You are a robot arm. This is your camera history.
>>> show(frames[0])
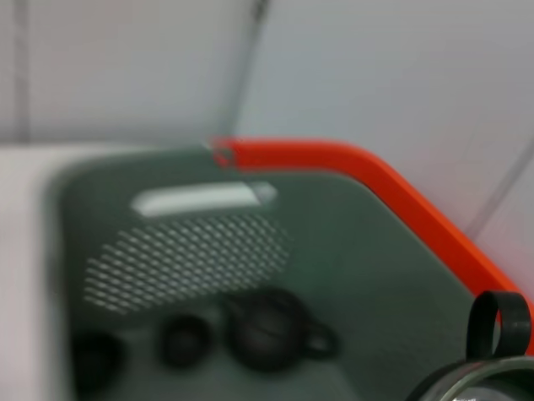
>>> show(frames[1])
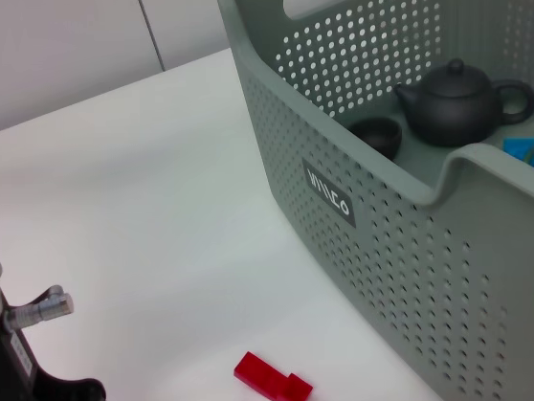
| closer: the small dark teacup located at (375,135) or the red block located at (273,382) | the red block |
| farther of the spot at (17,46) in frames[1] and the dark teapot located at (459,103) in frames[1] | the spot at (17,46) in frames[1] |
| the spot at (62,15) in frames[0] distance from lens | 554 mm |
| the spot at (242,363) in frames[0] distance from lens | 425 mm |
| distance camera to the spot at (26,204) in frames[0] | 525 mm |
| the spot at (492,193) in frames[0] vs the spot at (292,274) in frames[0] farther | the spot at (292,274) in frames[0] |
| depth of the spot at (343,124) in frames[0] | 499 mm |
